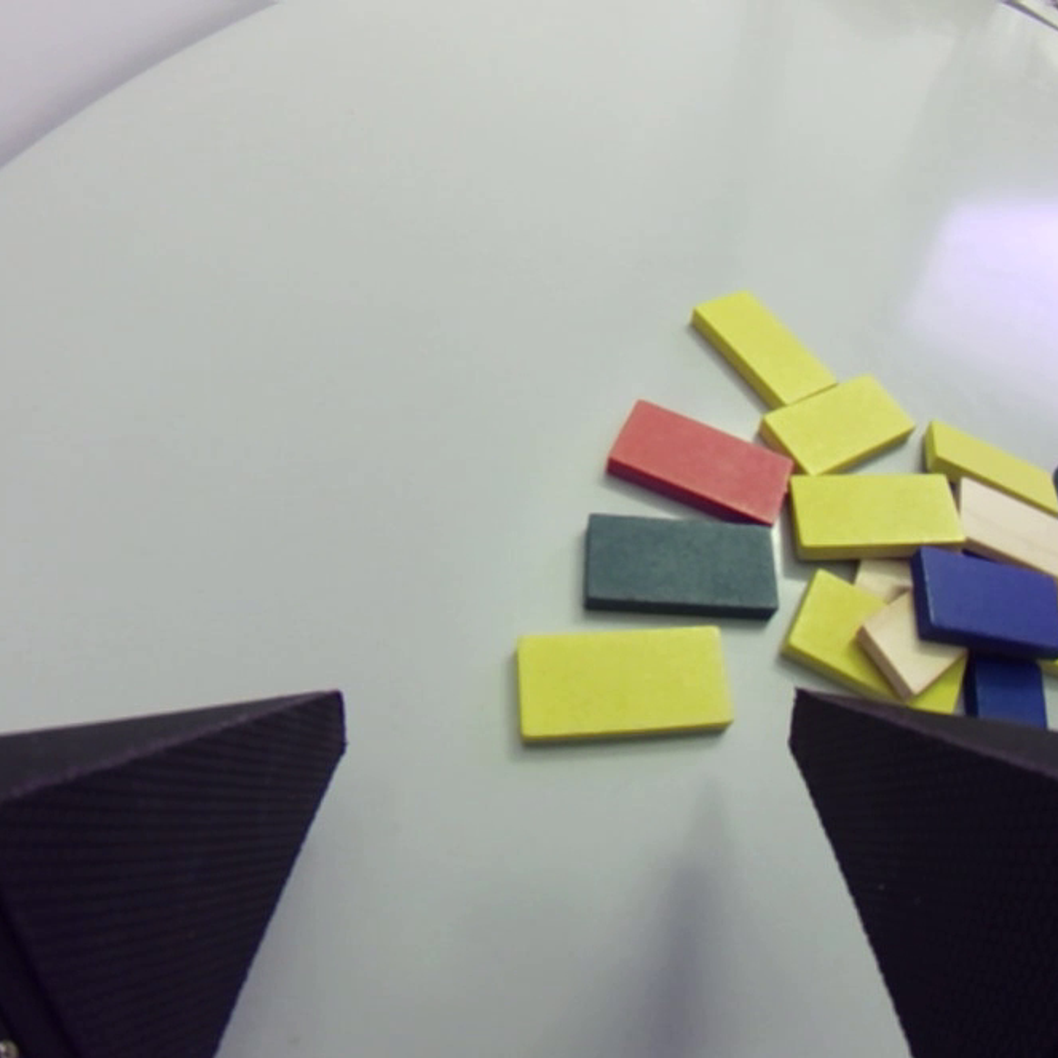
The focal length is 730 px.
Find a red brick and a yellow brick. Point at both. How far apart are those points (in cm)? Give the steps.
Red brick: pixel (699, 460), depth ≈ 16.9 cm
Yellow brick: pixel (624, 680), depth ≈ 14.0 cm
Difference across the image ≈ 5.0 cm
Depth difference = 16.9 - 14.0 = 2.9 cm
Total distance = √(difference across the image² + depth difference²) = √(5.0² + 2.9²) = 5.8 cm
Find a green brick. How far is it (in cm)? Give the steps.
Location: (682, 565)
Edges: (584, 561), (777, 572)
Size in pixels = √((777 - 584)² + (572 - 561)²) = 193 px
True size ≈ 4.3 cm
Distance = focal length × true size / size in pixels = 730 × 4.3 / 193 = 16.3 cm
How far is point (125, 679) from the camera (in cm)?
13.6
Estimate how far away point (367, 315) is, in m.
0.196
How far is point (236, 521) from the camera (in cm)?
15.9
